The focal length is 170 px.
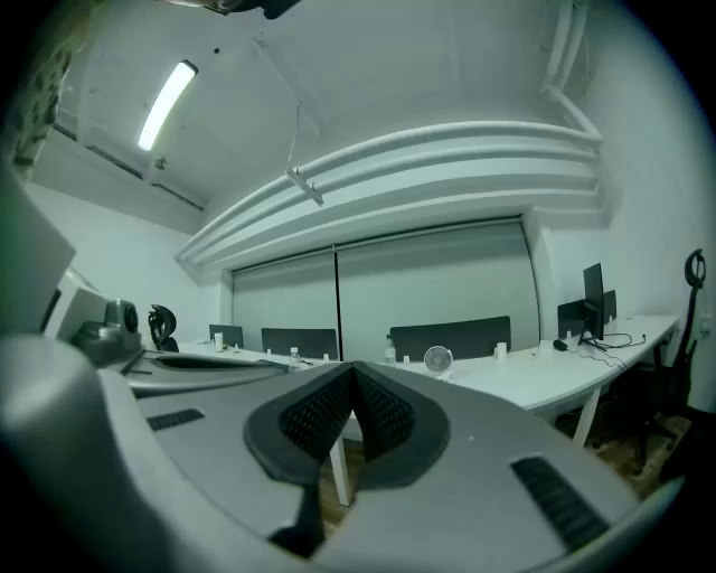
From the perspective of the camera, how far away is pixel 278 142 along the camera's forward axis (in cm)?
173.2

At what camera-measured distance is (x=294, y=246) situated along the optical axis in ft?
5.355

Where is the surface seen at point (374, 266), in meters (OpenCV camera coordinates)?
(0.149, -0.138, 1.493)

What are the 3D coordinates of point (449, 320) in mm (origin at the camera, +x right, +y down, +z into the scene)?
(720, 301, 1216)

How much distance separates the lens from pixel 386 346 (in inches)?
39.51

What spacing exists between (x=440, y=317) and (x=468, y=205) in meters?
0.894

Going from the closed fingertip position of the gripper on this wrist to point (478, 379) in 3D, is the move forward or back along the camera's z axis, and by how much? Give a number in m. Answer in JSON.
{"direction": "forward", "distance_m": 0.531}

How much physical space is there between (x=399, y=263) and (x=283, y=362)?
124.6cm

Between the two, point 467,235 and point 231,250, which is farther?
point 231,250

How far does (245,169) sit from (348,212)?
6.798 ft

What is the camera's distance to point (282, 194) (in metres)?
1.615

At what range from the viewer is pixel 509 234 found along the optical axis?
1113 mm

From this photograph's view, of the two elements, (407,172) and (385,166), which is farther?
(407,172)

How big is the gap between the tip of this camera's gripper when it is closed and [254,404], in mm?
65

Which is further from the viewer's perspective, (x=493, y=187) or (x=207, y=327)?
(x=207, y=327)

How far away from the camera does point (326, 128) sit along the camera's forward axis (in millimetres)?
1593

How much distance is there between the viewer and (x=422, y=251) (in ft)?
4.475

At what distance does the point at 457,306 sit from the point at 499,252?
58.2 centimetres

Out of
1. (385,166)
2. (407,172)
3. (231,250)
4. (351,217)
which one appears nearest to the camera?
(385,166)

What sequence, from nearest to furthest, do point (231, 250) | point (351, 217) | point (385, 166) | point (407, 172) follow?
point (385, 166) → point (407, 172) → point (351, 217) → point (231, 250)

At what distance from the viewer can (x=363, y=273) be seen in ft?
4.994

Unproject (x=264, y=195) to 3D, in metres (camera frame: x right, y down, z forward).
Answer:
(-0.703, -0.660, 1.102)

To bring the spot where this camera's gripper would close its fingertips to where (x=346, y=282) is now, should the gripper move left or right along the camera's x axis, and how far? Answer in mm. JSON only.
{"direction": "left", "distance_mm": 98}

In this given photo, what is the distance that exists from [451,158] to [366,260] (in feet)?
3.390

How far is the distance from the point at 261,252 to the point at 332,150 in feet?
4.530

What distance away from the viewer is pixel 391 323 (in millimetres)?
1373

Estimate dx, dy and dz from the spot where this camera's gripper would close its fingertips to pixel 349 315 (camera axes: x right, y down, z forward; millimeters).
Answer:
(-65, 244, 1405)
